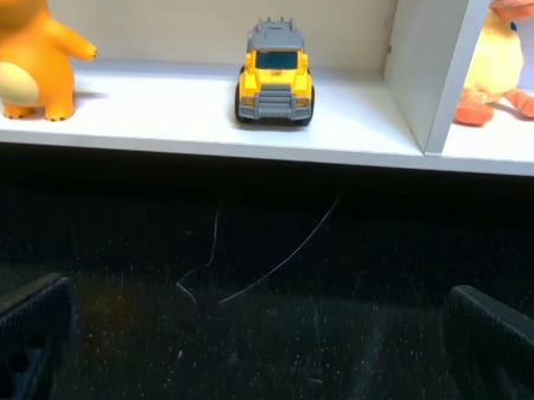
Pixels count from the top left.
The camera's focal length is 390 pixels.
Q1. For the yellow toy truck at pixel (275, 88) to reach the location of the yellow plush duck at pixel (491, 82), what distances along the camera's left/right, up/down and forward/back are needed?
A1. Right: 7.3 inches, up: 0.6 inches, forward: 1.4 inches

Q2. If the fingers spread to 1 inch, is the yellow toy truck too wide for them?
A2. Yes

